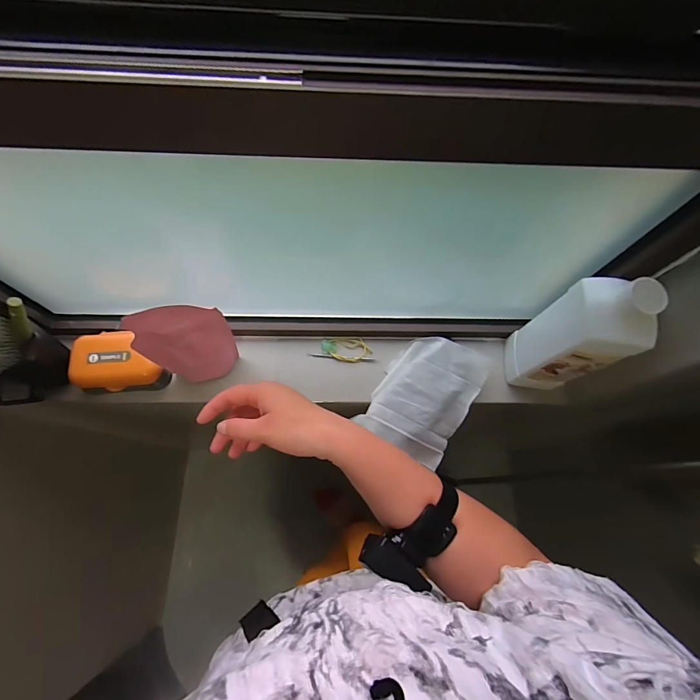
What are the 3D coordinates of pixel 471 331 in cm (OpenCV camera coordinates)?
(21.2, -3.2, 63.9)

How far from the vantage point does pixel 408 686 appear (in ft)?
0.683

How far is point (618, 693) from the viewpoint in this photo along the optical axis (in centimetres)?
18.2

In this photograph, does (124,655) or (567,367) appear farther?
(124,655)

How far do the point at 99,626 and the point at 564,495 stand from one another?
1185 mm

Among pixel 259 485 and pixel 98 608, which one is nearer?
pixel 98 608

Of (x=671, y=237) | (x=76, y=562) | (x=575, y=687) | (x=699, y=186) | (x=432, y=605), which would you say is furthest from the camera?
(x=76, y=562)

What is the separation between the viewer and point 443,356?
22.13 inches

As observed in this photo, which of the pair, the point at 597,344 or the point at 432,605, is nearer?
the point at 432,605

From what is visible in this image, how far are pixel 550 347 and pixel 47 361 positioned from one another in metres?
0.691

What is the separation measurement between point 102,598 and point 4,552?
45.8 centimetres

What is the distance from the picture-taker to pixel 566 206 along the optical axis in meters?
0.463

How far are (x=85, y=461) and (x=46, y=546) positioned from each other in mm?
170

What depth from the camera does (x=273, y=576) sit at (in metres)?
1.324

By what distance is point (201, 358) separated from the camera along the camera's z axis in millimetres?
504

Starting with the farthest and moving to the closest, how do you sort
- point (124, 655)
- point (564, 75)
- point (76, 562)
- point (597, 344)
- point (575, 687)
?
point (124, 655) > point (76, 562) > point (597, 344) > point (564, 75) > point (575, 687)

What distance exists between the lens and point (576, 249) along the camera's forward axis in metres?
0.465

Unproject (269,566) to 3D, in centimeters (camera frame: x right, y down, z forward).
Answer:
(-29.4, 79.2, 133.7)

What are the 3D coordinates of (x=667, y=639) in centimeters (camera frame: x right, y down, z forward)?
(23.1, 21.0, 26.6)

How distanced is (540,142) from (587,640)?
45.9 cm

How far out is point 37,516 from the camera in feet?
2.339

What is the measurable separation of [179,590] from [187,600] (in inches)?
1.80

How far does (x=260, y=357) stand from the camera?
1.863 ft
